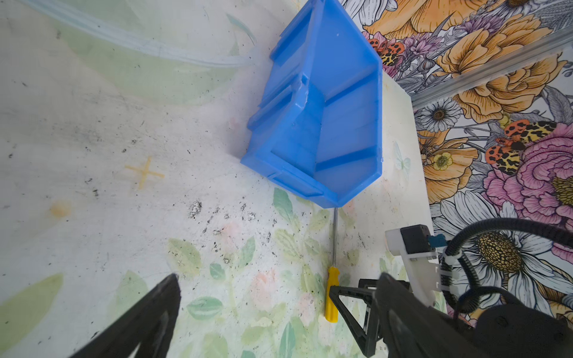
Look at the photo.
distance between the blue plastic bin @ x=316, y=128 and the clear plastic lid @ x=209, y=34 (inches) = 8
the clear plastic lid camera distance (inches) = 11
